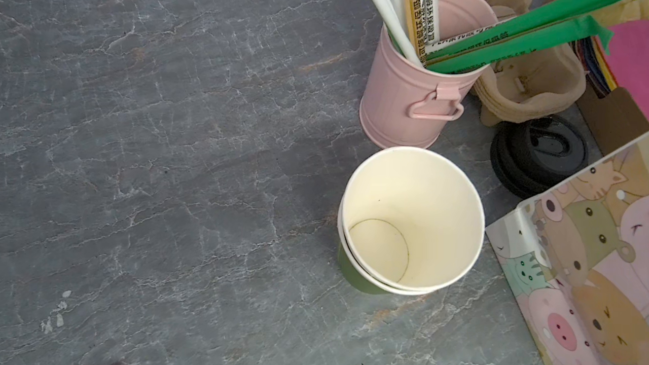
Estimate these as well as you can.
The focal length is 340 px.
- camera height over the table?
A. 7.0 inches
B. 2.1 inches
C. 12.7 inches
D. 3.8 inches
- C
